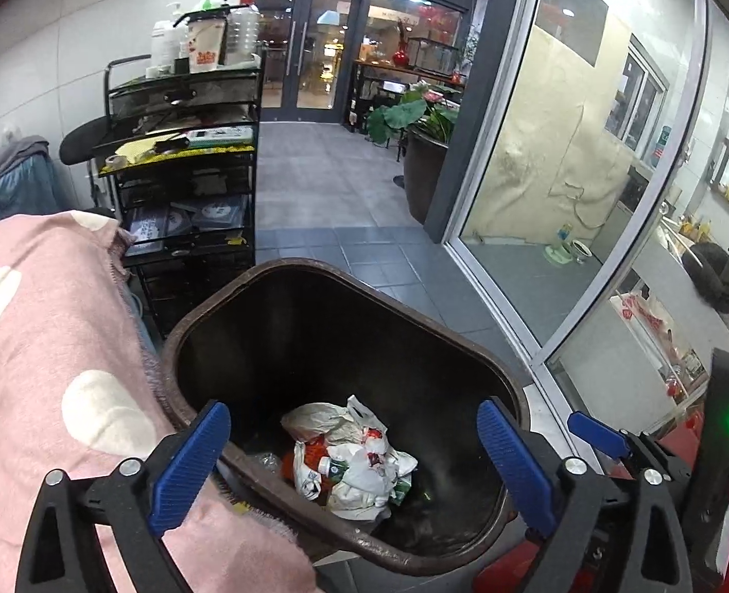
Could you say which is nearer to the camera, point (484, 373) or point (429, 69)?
point (484, 373)

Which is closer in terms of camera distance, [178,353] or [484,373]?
[178,353]

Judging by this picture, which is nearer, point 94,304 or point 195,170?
point 94,304

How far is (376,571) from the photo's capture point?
571 mm

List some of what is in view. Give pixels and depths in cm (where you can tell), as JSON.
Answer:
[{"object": "pink dotted table cloth", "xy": [45, 349]}, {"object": "dark brown trash bin", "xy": [251, 297], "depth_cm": 30.0}, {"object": "glass partition", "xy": [560, 199]}, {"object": "potted plant", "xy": [421, 137], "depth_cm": 170.2}, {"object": "black wire shelf cart", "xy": [189, 173]}]

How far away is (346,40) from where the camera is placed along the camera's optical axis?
9.921 feet

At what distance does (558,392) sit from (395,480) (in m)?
0.931

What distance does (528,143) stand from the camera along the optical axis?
1.313 m

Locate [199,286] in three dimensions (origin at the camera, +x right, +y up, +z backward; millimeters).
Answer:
(-464, 32, -808)

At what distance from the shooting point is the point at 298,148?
2885 millimetres

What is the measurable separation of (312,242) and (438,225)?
26.11 inches

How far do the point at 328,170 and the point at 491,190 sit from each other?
1.525 m

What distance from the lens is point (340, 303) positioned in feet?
1.109

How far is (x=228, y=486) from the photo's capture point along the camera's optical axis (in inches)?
6.81

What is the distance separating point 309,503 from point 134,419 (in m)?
0.124

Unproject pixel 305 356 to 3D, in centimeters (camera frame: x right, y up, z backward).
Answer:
(-7.8, -7.8, -40.3)

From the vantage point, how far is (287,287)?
0.330m

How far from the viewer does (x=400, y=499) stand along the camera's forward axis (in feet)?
1.266
